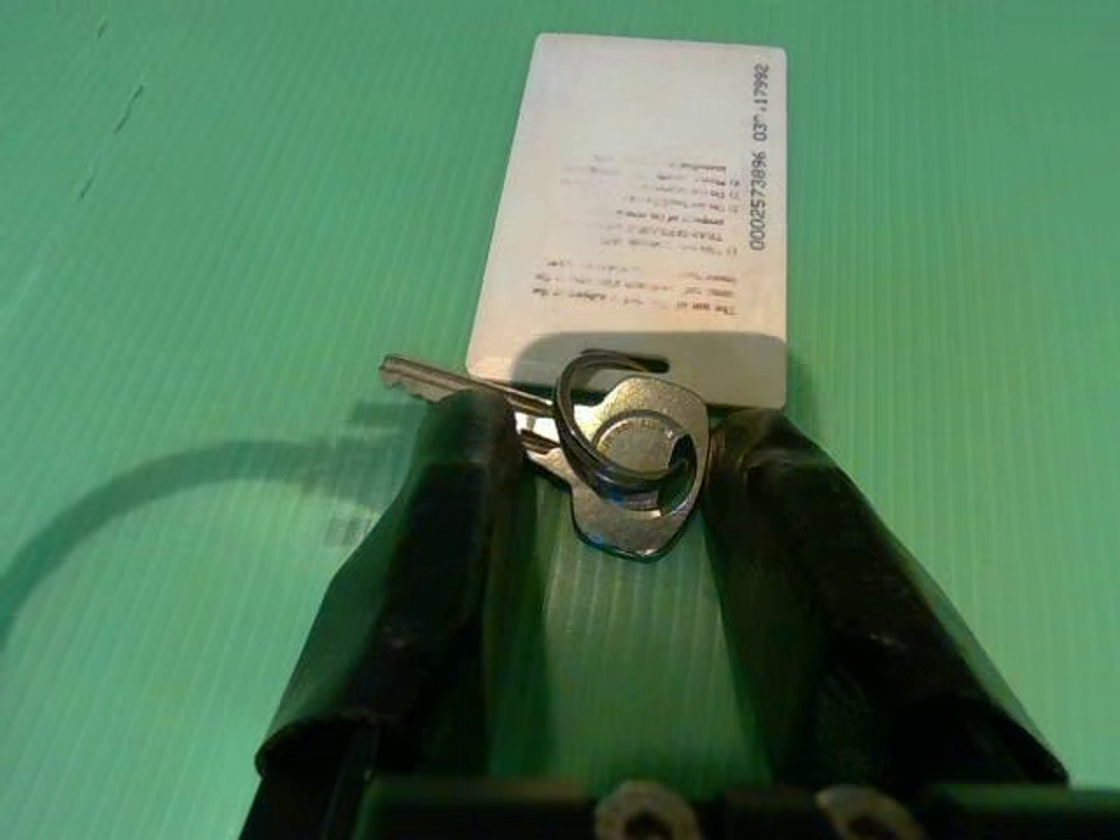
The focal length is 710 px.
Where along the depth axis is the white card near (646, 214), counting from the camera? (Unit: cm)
The white card near (646, 214) lies at roughly 12.0 cm from the camera.
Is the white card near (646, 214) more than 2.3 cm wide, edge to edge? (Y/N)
Y
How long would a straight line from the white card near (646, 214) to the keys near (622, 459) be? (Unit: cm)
Between the white card near (646, 214) and the keys near (622, 459), the distance is 4.5 cm.
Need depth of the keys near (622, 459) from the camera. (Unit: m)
The keys near (622, 459) sits 0.101 m from the camera.
